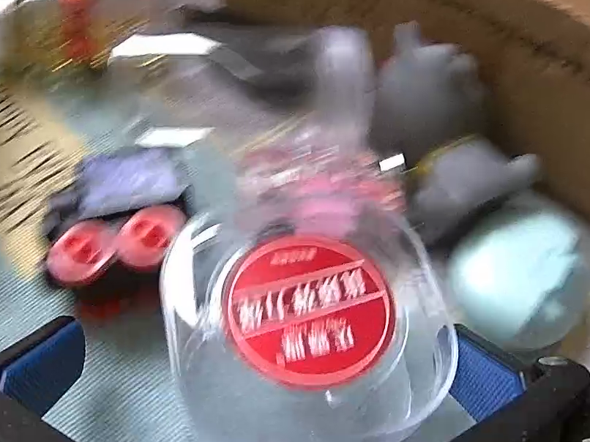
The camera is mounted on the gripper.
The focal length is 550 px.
width of the red round label at <305, 334>? A rough figure will do. Reply in plain English. Maybe 4 cm.
Tell me how far into the scene the red round label at <305, 334> sits, measured from the camera. A rough figure will do. Reply in plain English. Looks like 12 cm.
